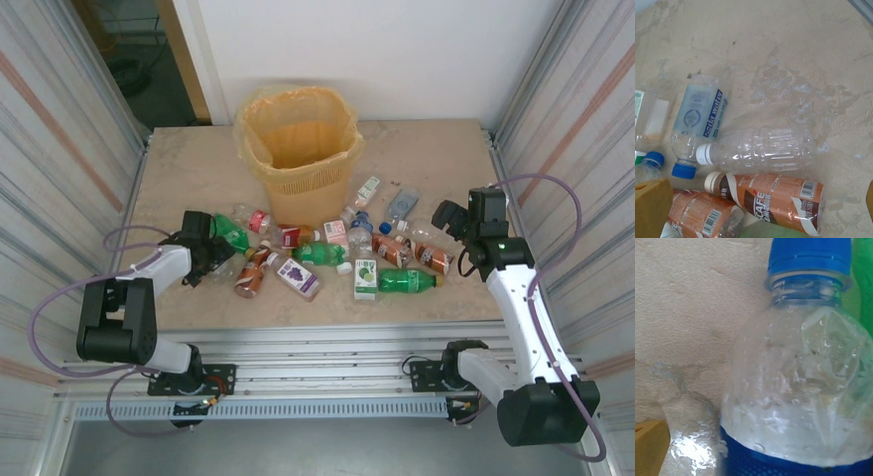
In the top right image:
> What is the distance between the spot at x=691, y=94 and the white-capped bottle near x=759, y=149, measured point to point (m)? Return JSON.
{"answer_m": 0.144}
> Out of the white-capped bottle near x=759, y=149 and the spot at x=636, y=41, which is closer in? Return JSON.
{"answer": "white-capped bottle near x=759, y=149"}
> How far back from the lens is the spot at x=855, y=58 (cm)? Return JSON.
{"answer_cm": 30.0}
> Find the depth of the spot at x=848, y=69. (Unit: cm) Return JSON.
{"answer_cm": 29.9}
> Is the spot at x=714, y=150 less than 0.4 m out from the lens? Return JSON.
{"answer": true}
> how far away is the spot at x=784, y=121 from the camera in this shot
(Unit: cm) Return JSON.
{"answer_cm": 30.6}
